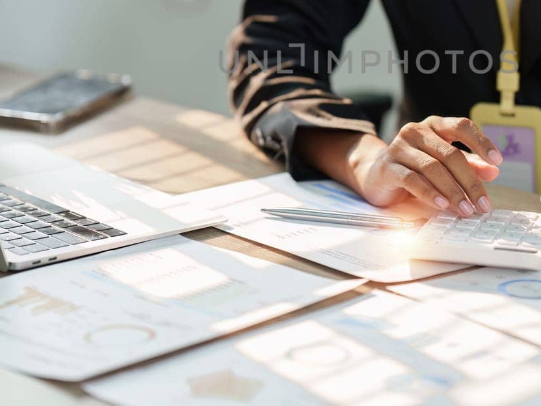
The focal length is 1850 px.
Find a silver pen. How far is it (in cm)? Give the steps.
Pixel: (340, 216)
Edge pixels: (261, 211), (415, 225)
Size in pixels = √((415 − 261)² + (225 − 211)²) = 155 px
Actual size ≈ 12.3 cm
Depth = focal length × actual size ÷ size in pixels = 1850 × 12.3 ÷ 155 = 146.8 cm
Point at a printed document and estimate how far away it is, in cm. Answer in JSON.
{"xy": [114, 307], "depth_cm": 129.5}
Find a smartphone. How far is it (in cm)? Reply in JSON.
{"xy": [59, 101], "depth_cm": 175.8}
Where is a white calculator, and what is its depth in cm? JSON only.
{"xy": [487, 239], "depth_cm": 138.8}
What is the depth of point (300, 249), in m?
1.400
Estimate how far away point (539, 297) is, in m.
1.320
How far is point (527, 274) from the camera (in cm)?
135.8
